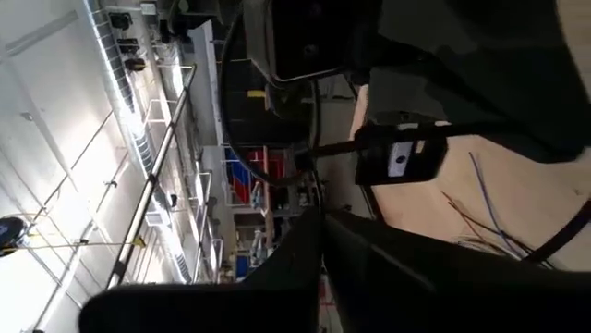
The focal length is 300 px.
Q: Can you tell me whether the spot at (137, 131) or the spot at (209, 107) is closer to the camera?
A: The spot at (137, 131).
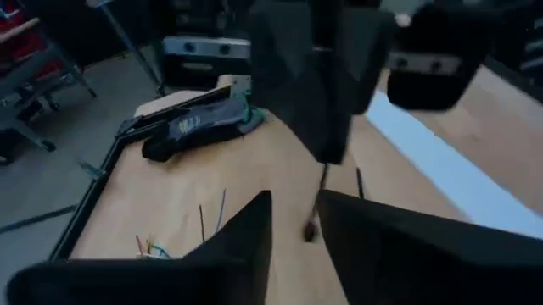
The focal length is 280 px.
Q: Can you tell me whether the spot at (145, 65) or the spot at (355, 147) is closer to the camera?
A: The spot at (355, 147).
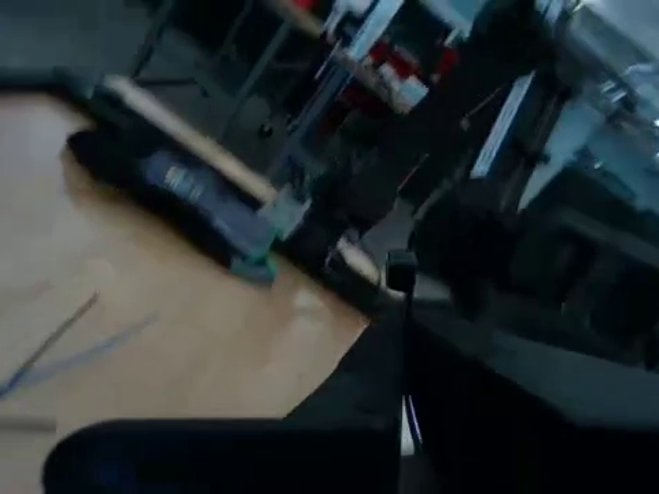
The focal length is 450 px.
Q: Can you tell me whether the spot at (283, 157) or the spot at (40, 332) is closer to the camera?
A: The spot at (40, 332).
